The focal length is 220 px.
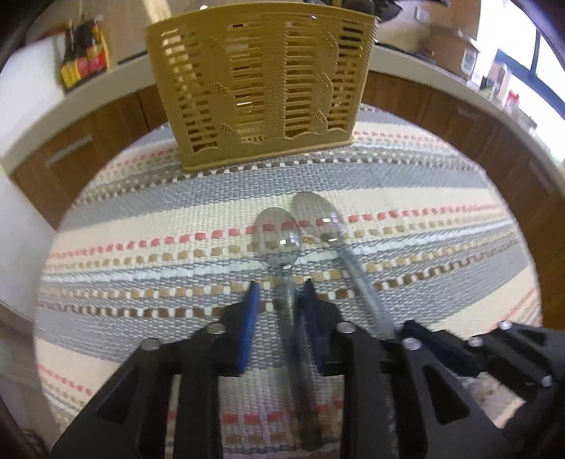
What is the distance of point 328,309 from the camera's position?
0.09m

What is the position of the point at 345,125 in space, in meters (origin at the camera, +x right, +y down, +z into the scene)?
(0.065, -0.112, 0.197)

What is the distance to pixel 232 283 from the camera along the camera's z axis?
0.442ft

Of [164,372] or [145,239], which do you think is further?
[145,239]

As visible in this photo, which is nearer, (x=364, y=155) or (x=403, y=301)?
(x=403, y=301)

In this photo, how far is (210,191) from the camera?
0.587 ft

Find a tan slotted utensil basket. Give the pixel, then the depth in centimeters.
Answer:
(259, 81), 13.6 centimeters

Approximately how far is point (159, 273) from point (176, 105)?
130 millimetres

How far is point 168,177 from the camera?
0.19m

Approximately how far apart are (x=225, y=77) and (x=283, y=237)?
0.422 ft

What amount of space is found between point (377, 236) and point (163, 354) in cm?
15.5

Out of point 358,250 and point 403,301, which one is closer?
point 403,301

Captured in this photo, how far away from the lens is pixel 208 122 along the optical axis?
157 millimetres

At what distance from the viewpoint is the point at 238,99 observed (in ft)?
0.48

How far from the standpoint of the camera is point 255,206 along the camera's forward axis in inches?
6.68

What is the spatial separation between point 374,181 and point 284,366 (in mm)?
171

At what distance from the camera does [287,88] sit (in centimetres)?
14.6

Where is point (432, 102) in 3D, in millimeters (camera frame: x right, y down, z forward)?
(367, -323, 362)
